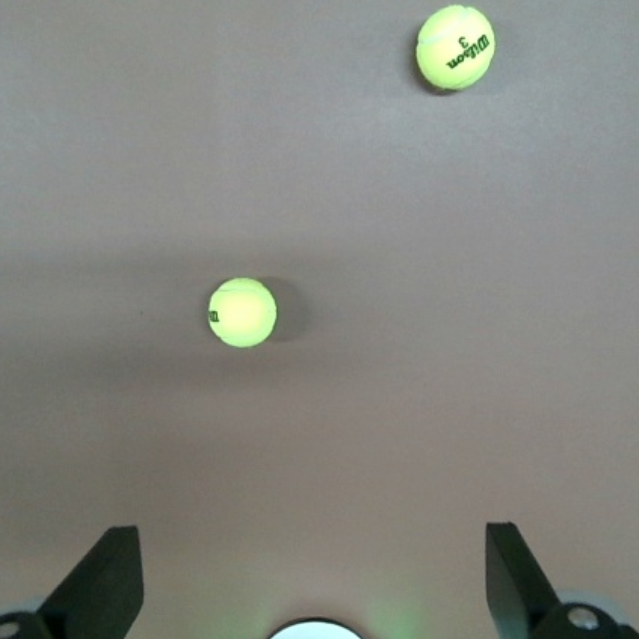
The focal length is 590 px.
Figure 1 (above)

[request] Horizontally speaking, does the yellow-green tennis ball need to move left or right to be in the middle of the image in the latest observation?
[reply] left
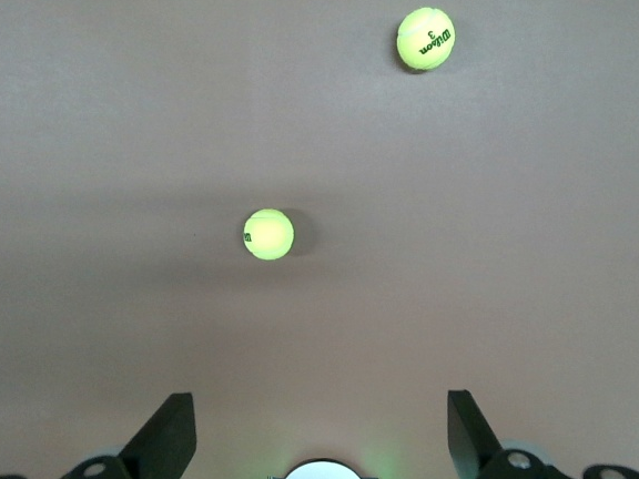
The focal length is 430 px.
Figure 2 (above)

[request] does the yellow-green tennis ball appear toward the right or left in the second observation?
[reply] right
